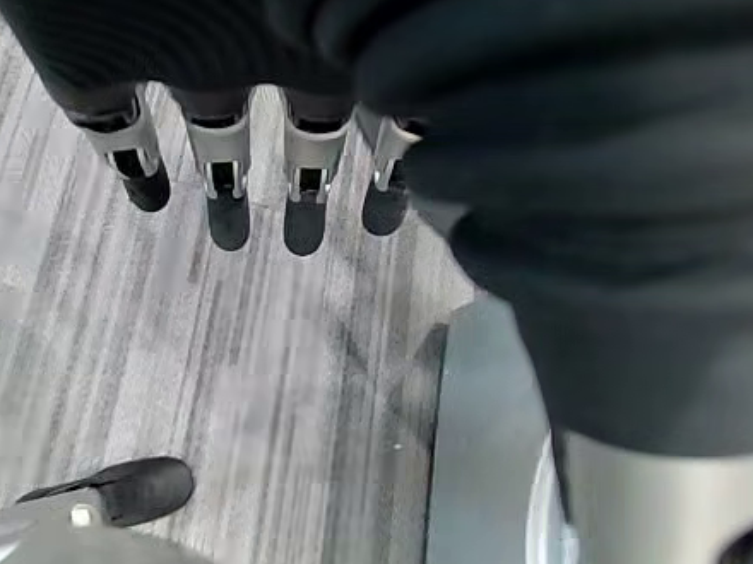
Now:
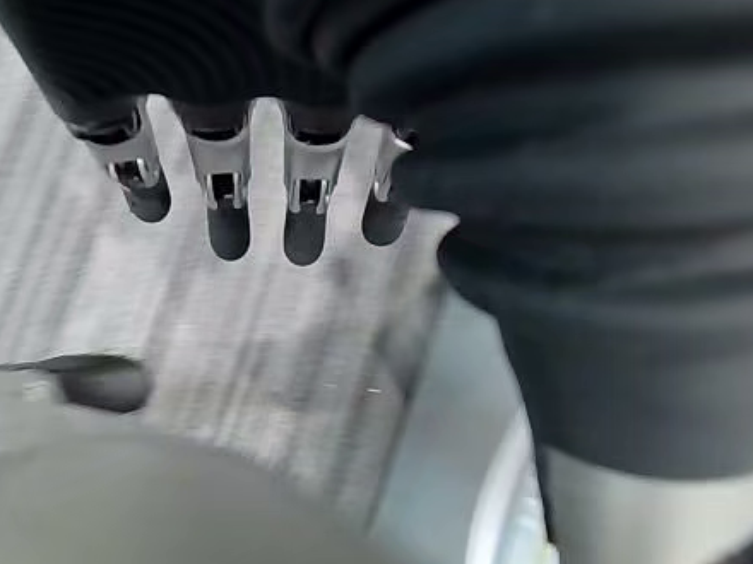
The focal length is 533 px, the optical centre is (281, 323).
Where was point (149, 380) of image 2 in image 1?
[192, 475]
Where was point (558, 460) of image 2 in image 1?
on the gripper
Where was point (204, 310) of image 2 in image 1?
[231, 401]
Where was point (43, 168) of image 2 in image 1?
[68, 301]
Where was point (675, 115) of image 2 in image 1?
on the gripper
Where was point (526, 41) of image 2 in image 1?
on the gripper
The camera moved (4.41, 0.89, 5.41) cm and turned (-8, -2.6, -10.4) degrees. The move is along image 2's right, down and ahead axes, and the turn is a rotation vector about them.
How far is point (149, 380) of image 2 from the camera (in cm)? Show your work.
Match in image 1: (192, 475)
Lens distortion: small
Without the rotation = (192, 475) rotated by (8, 2.6, 10.4) degrees = (200, 381)
Parallax in x = 200 − 149 = 51 px
Pixels from centre = 200 − 281 = -81 px
Depth = (focal length × move right − pixels from centre × move ahead) ÷ parallax = (533 × 4.41 − (-81) × 5.41) ÷ 51 = (2350.53 − (-438.21)) ÷ 51 = 2788.74 ÷ 51 = 54.7 cm
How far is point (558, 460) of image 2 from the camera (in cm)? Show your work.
Match in image 1: it moves with the camera, so can't triangulate
Depth by eye ≈ 8.1 cm
